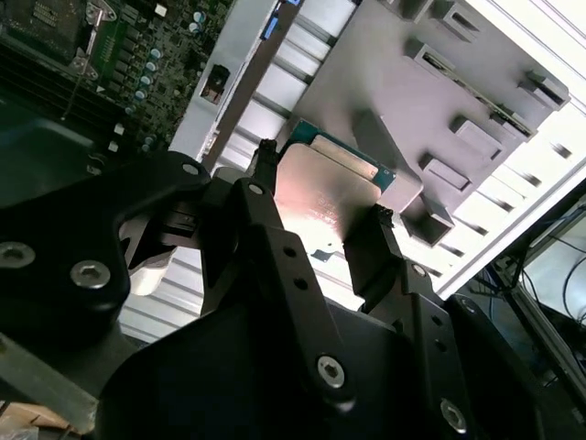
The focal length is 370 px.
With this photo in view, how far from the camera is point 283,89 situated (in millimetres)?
354

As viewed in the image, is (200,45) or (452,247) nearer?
(200,45)

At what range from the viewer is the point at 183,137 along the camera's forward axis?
0.203 meters

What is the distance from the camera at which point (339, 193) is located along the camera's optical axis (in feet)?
0.471

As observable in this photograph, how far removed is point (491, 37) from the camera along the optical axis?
320 mm

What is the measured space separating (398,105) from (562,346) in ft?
3.842

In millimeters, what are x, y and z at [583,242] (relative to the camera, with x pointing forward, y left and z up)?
(1305, -1063, -88)

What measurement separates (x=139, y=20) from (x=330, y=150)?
262 mm

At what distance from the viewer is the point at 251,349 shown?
0.226ft

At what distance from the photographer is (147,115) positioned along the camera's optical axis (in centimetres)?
34.6

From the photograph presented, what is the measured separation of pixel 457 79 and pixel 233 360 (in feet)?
1.109

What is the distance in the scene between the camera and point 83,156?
341 millimetres

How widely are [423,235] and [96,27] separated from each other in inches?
14.88

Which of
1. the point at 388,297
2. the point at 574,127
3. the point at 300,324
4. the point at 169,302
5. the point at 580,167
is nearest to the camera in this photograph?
the point at 300,324

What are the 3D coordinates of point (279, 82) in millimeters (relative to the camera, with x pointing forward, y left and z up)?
(350, 11, 131)

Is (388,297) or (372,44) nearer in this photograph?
(388,297)

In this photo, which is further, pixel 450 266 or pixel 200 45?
pixel 450 266

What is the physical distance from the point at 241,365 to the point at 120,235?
0.130 feet

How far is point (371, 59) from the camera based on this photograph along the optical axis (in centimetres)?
33.2

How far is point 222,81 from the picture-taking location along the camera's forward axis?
187 mm

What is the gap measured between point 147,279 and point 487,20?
13.95 inches

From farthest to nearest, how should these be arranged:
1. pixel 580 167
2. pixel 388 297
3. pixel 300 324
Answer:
pixel 580 167, pixel 388 297, pixel 300 324

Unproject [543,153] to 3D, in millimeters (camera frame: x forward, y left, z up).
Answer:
(386, -271, 70)
